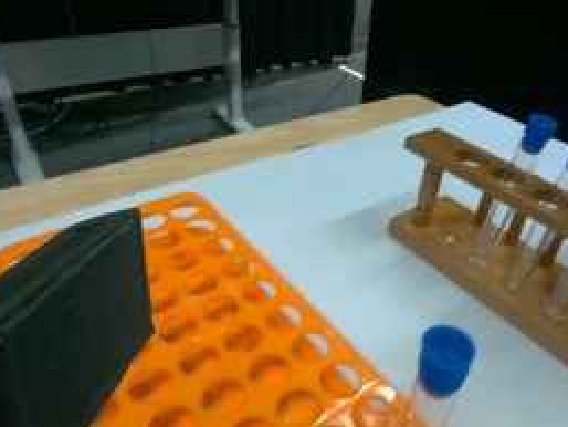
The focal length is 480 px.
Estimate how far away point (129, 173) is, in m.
0.467
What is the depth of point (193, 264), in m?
0.273
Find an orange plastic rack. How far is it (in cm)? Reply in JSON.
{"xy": [248, 394], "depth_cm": 20.2}
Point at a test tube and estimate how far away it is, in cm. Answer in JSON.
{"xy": [542, 125], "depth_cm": 27.6}
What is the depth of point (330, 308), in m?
0.314
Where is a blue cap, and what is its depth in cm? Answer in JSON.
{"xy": [447, 350], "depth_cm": 14.4}
